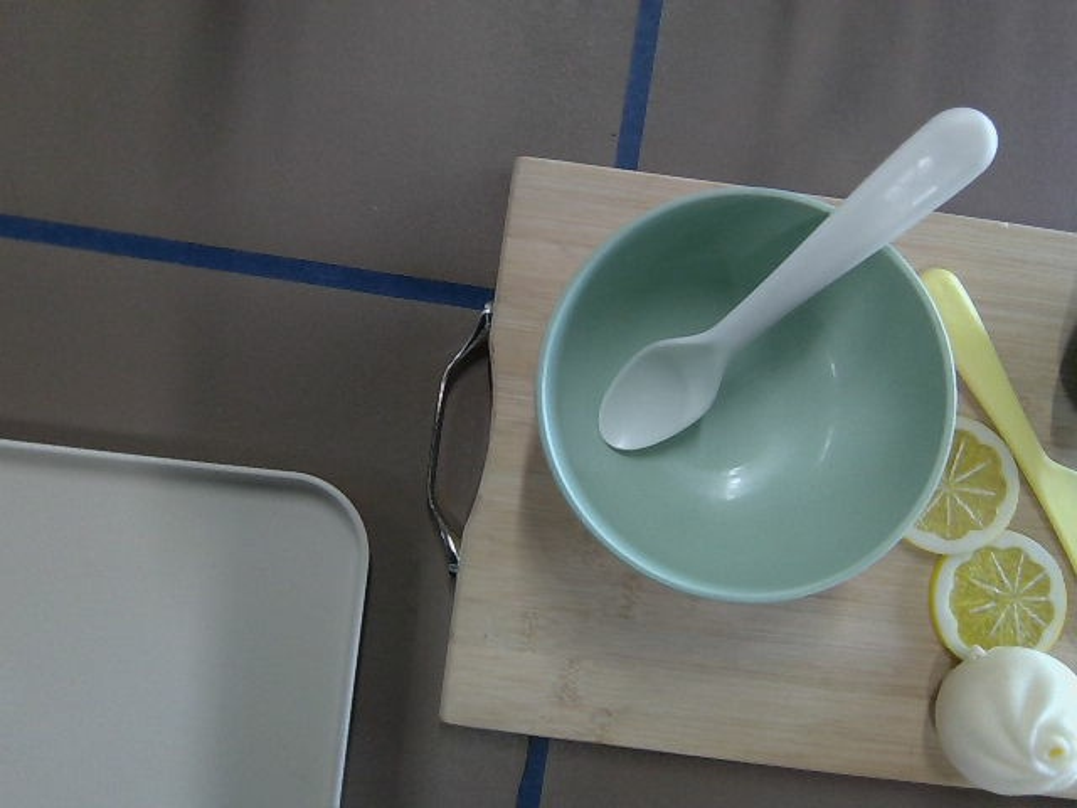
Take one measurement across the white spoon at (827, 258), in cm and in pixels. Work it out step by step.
Physical size ~ 16.0 cm
Edge pixels: (602, 438), (993, 127)
Apparent size = sqrt((993 - 602)**2 + (438 - 127)**2) = 500 px
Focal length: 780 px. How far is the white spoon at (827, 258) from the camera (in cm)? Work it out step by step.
Depth = focal length * physical size / apparent size = 780 * 16.0 / 500 = 25.0 cm
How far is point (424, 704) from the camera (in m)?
0.334
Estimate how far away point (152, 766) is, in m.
0.328
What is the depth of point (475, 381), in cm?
33.7
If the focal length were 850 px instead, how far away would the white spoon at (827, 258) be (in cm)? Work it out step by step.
Depth = focal length * physical size / apparent size = 850 * 16.0 / 500 = 27.2 cm
